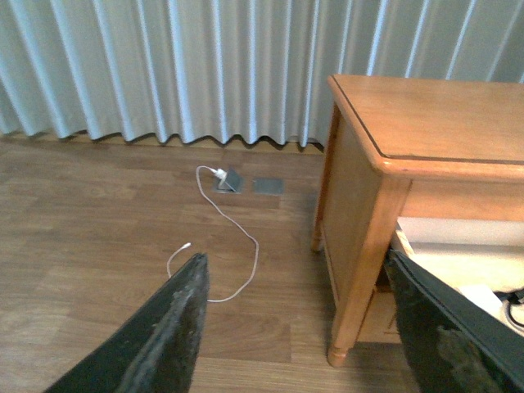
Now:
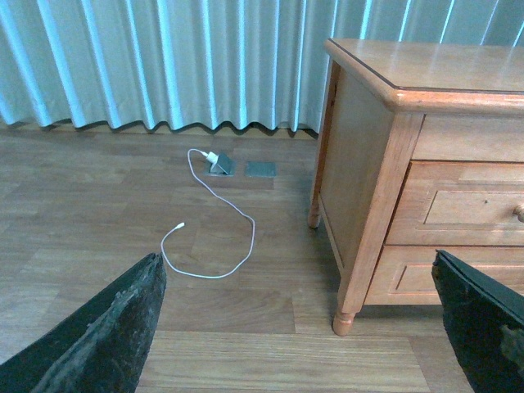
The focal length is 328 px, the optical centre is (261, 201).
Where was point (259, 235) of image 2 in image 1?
[262, 257]
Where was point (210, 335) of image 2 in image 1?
[209, 361]
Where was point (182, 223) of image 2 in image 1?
[189, 243]
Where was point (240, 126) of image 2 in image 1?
[250, 140]
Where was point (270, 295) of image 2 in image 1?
[269, 322]
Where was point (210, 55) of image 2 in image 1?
[221, 72]
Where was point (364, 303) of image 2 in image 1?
[357, 340]
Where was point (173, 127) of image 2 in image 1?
[185, 140]
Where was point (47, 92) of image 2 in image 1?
[65, 106]
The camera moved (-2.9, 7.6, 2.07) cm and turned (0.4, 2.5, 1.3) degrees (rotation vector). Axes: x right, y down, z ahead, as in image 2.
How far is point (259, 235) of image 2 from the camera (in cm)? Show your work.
In image 1: (262, 257)
Lens distortion: small
With the camera's turn undone = (262, 257) rotated by (-0.4, -2.5, -1.3) degrees = (249, 260)
Parallax in y = 260 − 235 = 25 px
Pixels from centre = 260 − 201 = 59 px
Depth = (focal length × move down − pixels from centre × move ahead) ÷ parallax = (328 × 7.6 − 59 × 2.07) ÷ 25 = (2492.8 − 122.13) ÷ 25 = 2370.67 ÷ 25 = 94.8 cm
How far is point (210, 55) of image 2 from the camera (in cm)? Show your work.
In image 1: (221, 72)
Lens distortion: small
With the camera's turn undone = (221, 72) rotated by (-0.4, -2.5, -1.3) degrees = (204, 75)
Parallax in y = 75 − 55 = 20 px
Pixels from centre = 75 − 201 = -126 px
Depth = (focal length × move down − pixels from centre × move ahead) ÷ parallax = (328 × 7.6 − (-126) × 2.07) ÷ 20 = (2492.8 − (-260.82)) ÷ 20 = 2753.62 ÷ 20 = 137.7 cm
